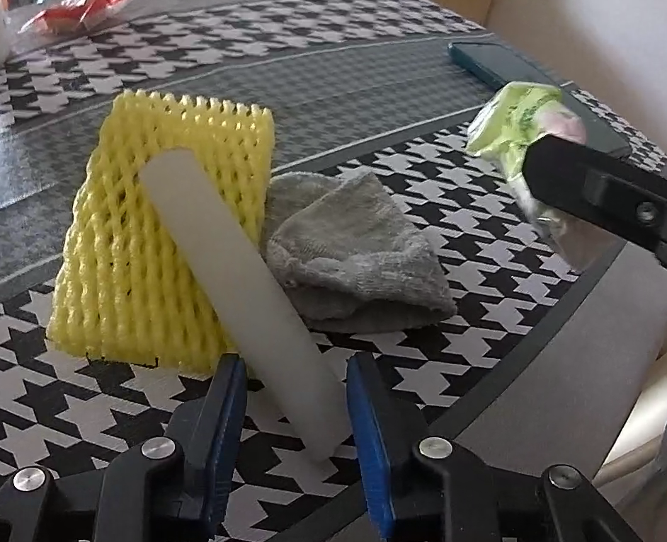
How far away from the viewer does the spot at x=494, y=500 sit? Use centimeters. The camera is 6.3 cm from the spot at x=494, y=500.
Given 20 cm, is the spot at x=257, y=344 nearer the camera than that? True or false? true
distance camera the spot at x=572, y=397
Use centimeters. Roughly 14.5 cm from the viewpoint.
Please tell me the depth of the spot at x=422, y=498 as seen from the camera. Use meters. That's 0.069 m.
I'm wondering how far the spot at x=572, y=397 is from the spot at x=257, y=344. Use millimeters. Close to 120 mm.
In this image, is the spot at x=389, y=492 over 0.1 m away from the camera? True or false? false
